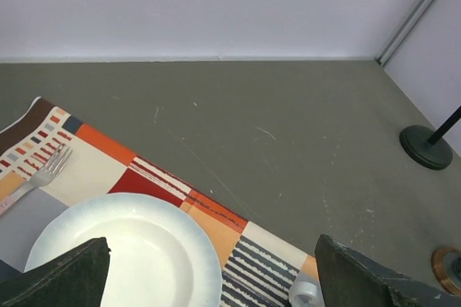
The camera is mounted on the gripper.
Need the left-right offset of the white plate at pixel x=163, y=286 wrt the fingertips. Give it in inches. Left: 2.1 in.
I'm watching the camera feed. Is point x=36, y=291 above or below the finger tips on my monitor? Below.
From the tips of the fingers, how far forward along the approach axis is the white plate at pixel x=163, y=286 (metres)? ~0.111 m.
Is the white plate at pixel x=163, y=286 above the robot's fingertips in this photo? No.
